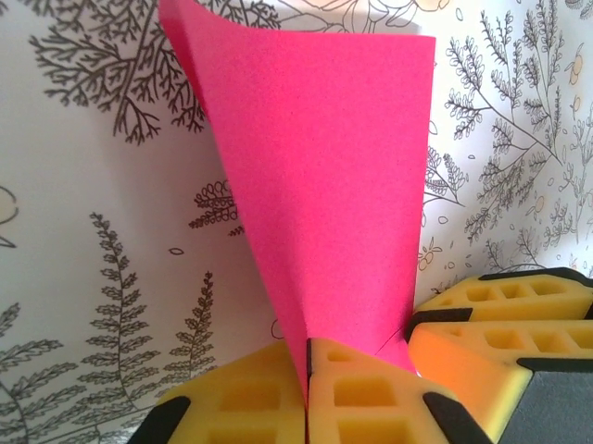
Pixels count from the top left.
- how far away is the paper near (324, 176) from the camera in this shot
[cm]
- Approximately 9.4 centimetres.
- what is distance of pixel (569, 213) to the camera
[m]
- Approximately 0.217 metres.
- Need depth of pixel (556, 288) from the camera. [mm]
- Approximately 136 millimetres.
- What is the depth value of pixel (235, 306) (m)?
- Approximately 0.094 metres.
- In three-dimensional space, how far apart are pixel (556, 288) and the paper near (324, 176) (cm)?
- Approximately 10.7 centimetres.
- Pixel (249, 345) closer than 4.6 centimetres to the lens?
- No.
